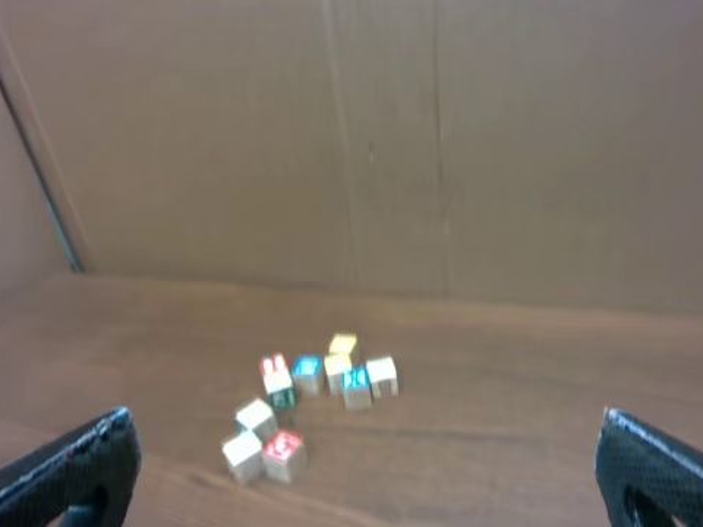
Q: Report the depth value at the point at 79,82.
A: around 0.838 meters
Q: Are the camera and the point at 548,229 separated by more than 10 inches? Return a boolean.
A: true
